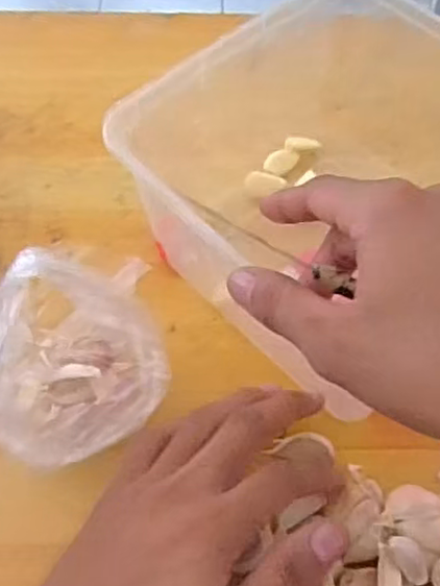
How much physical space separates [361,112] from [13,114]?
0.804ft

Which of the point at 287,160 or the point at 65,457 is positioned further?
the point at 287,160

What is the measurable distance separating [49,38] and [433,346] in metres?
0.439

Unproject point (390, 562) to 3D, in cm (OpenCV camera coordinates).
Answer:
(7.5, 11.9, 30.8)

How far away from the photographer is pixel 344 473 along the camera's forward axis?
0.350 meters

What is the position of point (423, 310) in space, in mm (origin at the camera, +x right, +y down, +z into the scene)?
(64, 5, 219)

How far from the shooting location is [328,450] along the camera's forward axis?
0.353m

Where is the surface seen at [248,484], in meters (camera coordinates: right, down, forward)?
(0.012, 0.082, 0.298)

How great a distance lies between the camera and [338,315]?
24.1cm

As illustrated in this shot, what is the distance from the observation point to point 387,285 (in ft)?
0.750

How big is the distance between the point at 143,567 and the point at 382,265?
0.151m

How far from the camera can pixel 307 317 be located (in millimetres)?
249

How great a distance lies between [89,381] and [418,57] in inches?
13.37

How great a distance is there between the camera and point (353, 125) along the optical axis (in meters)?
0.489

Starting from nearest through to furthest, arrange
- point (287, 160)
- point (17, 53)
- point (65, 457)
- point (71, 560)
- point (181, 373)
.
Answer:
1. point (71, 560)
2. point (65, 457)
3. point (181, 373)
4. point (287, 160)
5. point (17, 53)

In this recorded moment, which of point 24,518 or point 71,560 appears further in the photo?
point 24,518

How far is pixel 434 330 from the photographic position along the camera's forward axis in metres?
0.216

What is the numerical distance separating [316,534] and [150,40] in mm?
406

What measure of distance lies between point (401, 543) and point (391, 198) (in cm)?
16.2

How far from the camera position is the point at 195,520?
0.925 feet

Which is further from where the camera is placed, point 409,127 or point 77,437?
point 409,127

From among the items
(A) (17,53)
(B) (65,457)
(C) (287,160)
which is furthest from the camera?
(A) (17,53)
